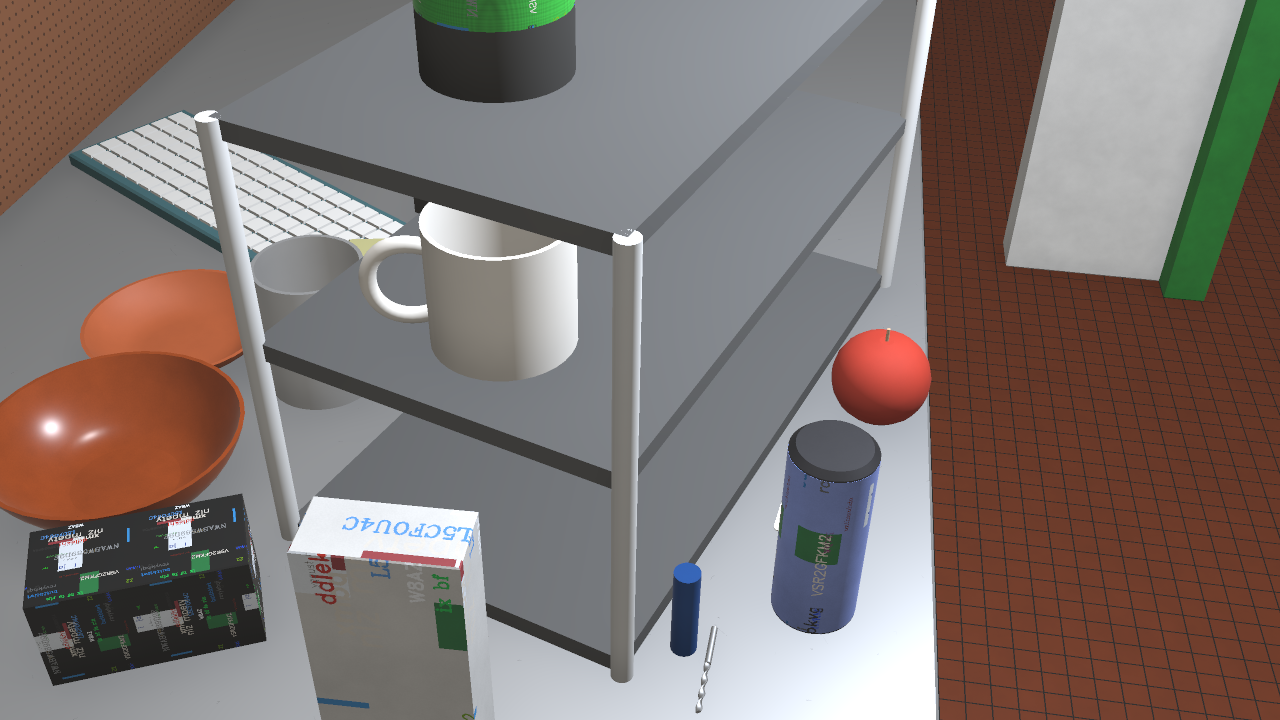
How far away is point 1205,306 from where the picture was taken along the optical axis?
2.40 metres

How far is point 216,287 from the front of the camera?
1059mm

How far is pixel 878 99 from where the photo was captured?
140.1 centimetres

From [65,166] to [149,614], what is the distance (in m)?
0.67

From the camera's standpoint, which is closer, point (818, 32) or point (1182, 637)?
point (818, 32)

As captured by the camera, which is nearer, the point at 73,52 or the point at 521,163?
the point at 521,163

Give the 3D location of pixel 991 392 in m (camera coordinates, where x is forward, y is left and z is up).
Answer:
(2.178, -0.592, -0.055)

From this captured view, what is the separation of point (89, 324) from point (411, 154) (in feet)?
1.57

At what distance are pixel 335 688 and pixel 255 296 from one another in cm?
22.8

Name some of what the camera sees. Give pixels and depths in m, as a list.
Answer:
- keyboard [263,184]: 1.200 m
- bowl [115,437]: 0.924 m

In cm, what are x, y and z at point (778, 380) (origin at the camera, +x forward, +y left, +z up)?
(98.1, -10.5, -1.6)

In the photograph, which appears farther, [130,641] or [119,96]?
[119,96]

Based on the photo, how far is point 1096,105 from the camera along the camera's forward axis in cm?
227.0

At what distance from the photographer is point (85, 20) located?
4.188ft

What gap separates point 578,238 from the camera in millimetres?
602

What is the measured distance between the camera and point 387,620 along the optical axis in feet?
2.08

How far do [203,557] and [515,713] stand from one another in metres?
0.20

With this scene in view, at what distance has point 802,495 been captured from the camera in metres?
0.73
